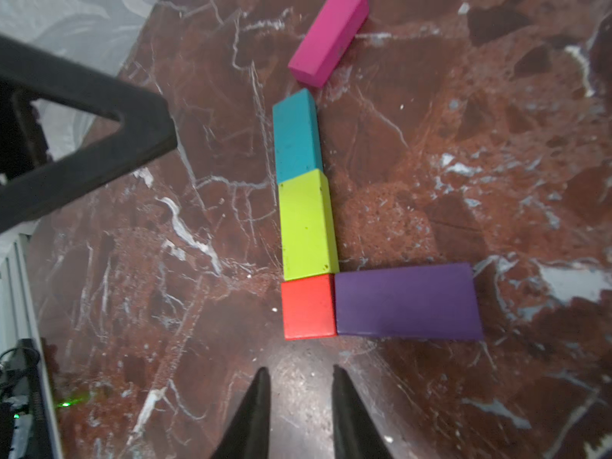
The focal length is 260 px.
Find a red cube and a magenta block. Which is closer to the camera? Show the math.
Red cube: pixel (309, 316), depth ~ 13.7 cm
Magenta block: pixel (316, 56), depth ~ 17.9 cm
Compare the depths: 13.7 < 17.9
Closer: red cube
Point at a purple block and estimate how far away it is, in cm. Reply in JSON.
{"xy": [413, 301], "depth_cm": 11.5}
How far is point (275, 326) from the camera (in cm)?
16.2
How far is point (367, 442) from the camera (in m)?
0.062
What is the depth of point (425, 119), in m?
0.146
